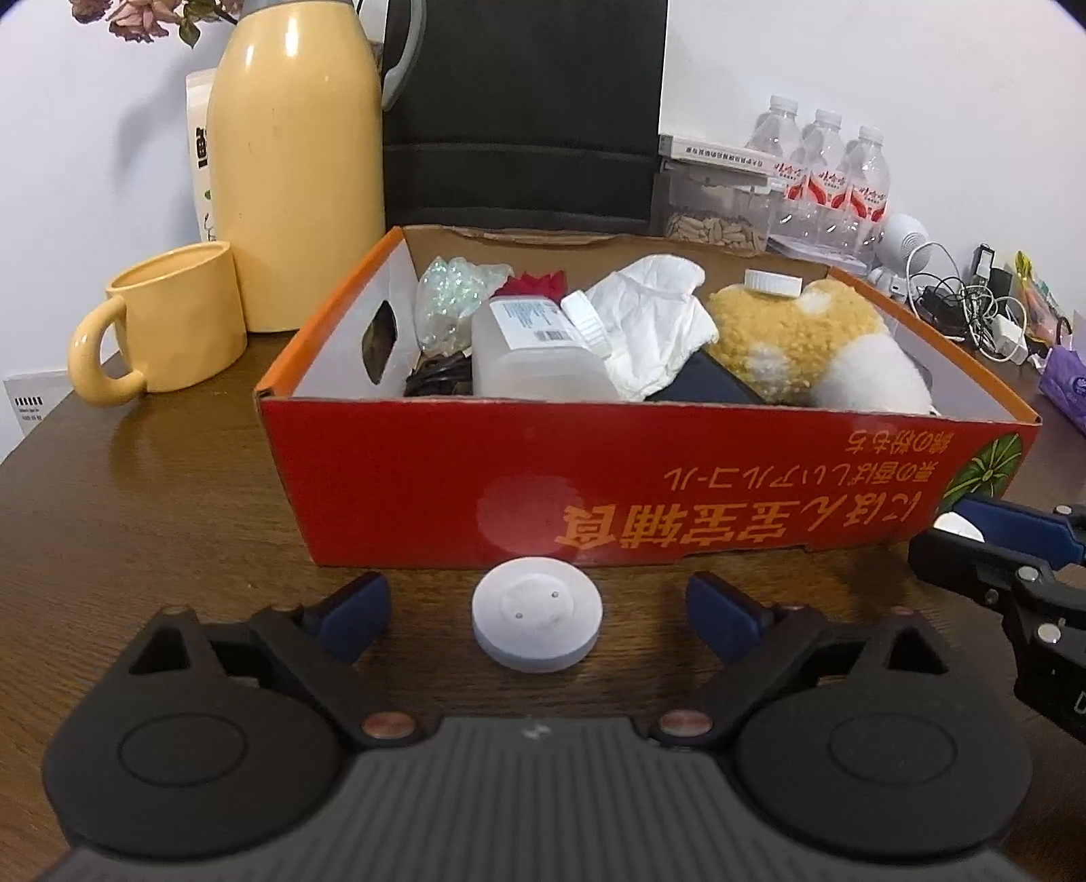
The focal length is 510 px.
How far from the yellow mug seen at (175, 307) is the white cloth seen at (646, 304) (cm)?
Answer: roughly 27.3 cm
What's the depth to the yellow mug seen at (175, 307) (cm)?
Answer: roughly 24.3 cm
Estimate how far the white ribbed bottle cap seen at (537, 610) lies from the red cardboard box seen at (390, 479) in the physical scene. Give it in cm.
Answer: roughly 6.0 cm
